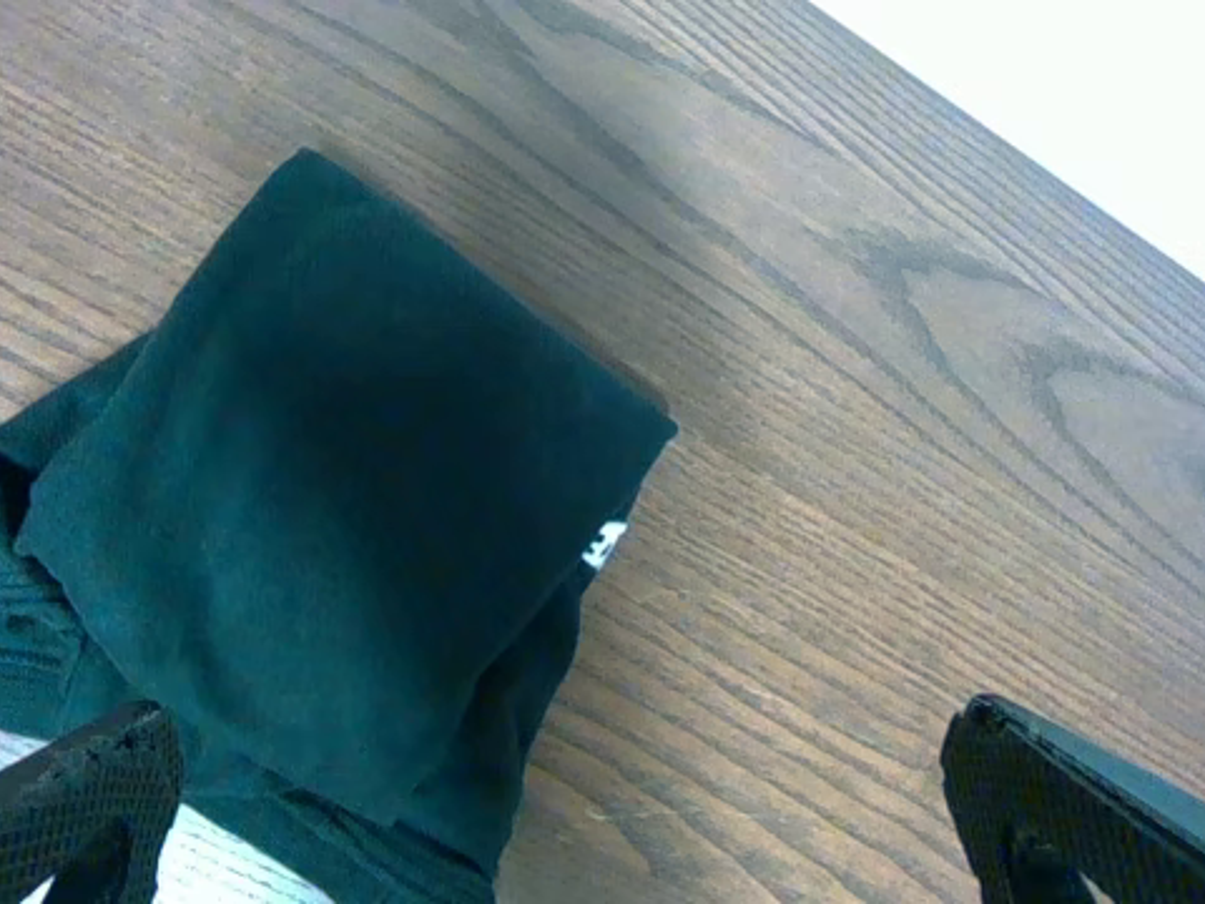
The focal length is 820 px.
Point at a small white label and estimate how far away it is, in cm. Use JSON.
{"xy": [613, 528], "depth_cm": 26.7}
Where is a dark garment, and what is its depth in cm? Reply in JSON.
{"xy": [267, 531], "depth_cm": 21.9}
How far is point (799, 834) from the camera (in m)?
0.285
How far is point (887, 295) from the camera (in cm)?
34.2
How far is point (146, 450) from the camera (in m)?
0.207
